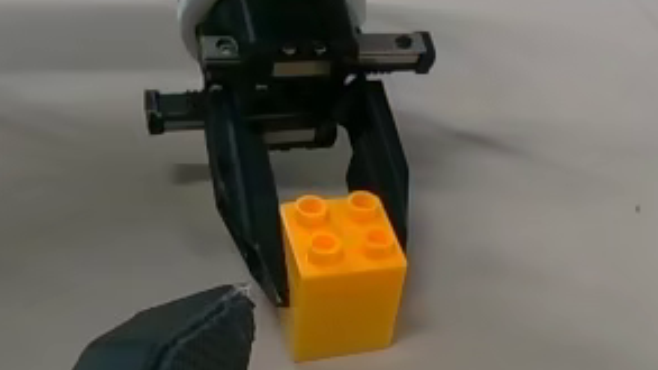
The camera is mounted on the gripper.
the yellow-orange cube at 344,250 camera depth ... 24.7 cm.
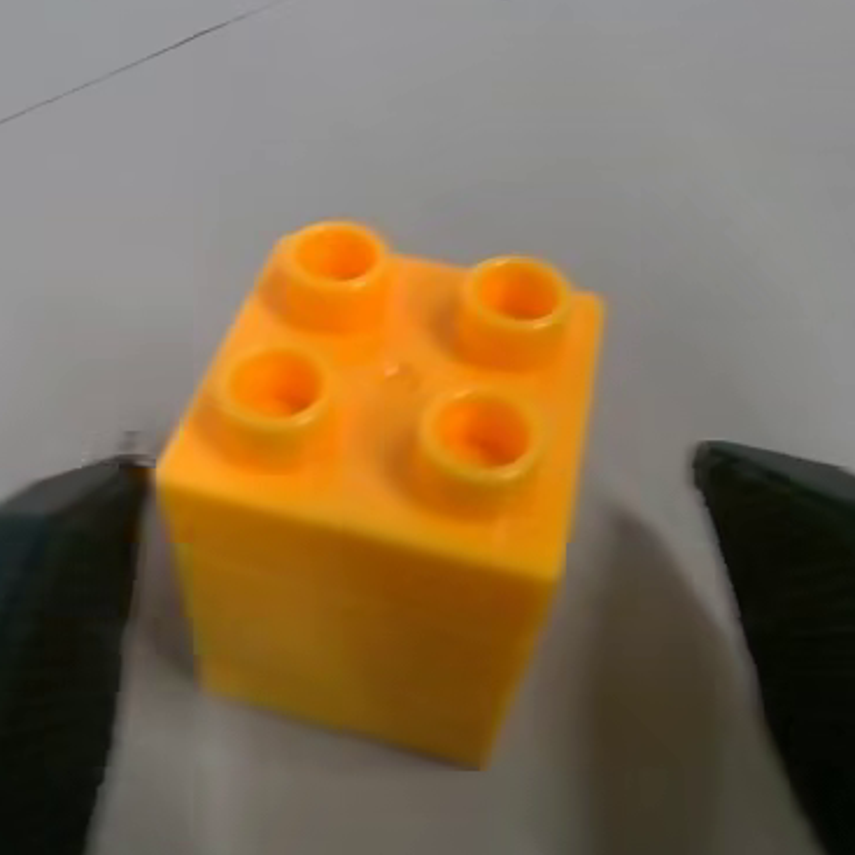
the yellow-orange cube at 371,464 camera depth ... 7.9 cm.
